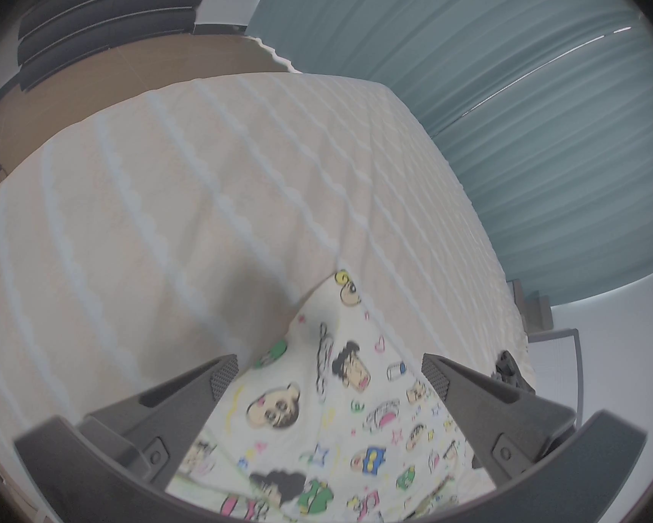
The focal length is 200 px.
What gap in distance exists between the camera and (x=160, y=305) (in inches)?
5.09

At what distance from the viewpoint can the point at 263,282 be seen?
184 millimetres

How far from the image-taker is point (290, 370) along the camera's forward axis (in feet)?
0.535

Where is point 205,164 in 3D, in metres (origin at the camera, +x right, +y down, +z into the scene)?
(-0.133, -0.106, 0.182)

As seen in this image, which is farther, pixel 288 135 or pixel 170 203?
pixel 288 135

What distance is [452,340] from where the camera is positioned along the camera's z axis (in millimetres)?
358

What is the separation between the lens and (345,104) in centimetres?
39.9

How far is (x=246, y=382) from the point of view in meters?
0.143

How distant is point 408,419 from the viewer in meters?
0.227

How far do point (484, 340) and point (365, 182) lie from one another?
585 millimetres

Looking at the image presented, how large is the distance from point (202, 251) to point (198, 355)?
0.090 m

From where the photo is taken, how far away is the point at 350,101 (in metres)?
0.418

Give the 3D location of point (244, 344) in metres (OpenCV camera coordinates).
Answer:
(-0.072, 0.073, 0.158)

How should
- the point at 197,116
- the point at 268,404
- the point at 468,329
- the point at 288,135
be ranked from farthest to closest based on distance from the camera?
1. the point at 468,329
2. the point at 288,135
3. the point at 197,116
4. the point at 268,404

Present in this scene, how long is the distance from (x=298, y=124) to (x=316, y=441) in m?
0.420

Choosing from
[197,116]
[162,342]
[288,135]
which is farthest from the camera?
[288,135]

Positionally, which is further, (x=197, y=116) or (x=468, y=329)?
(x=468, y=329)

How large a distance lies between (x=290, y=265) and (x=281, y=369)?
0.103 m

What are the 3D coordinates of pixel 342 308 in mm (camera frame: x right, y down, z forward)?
(17, 51, 209)

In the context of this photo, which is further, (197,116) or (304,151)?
(304,151)

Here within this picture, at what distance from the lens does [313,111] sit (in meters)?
0.316

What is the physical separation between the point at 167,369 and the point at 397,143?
63.0 centimetres

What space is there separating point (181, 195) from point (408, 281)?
33.4cm
